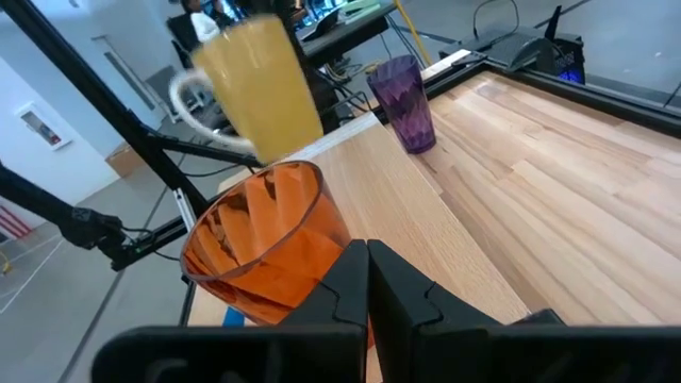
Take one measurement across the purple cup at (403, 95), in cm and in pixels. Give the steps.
Physical span ≈ 17.3 cm
Opposite edges: (387, 62), (430, 148)
Span in pixels = √((430 - 387)² + (148 - 62)²) = 96 px
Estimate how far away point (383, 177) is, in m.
0.36
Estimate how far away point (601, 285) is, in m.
0.33
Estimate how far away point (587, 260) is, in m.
0.35
